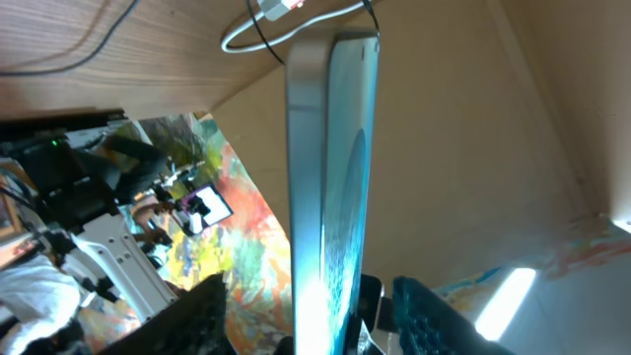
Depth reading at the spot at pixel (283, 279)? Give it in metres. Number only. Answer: 2.91
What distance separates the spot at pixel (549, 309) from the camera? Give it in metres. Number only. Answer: 2.24
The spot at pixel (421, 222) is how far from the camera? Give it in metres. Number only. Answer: 0.90
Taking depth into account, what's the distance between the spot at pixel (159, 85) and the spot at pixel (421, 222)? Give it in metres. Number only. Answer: 0.73
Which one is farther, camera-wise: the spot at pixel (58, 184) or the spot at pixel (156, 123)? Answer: spot at pixel (156, 123)
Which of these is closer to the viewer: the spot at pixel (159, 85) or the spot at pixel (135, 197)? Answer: spot at pixel (159, 85)
